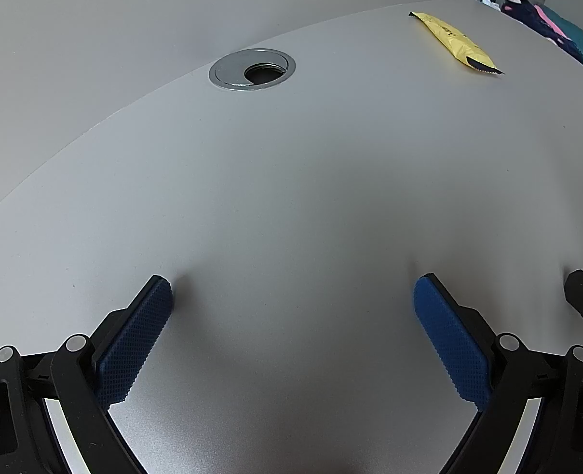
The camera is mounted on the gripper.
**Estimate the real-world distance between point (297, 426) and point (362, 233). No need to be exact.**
Roughly 8 cm in a straight line.

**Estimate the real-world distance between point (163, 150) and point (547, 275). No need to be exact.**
Roughly 22 cm in a straight line.

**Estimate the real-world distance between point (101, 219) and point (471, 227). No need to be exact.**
Roughly 18 cm in a straight line.

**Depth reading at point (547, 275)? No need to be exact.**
It's 11 cm away.

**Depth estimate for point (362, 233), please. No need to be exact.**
It's roughly 13 cm from the lens.

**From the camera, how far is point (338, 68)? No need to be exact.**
Its depth is about 19 cm.

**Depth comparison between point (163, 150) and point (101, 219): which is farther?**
Point (163, 150) is deeper.

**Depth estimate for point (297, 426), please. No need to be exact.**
It's about 9 cm away.

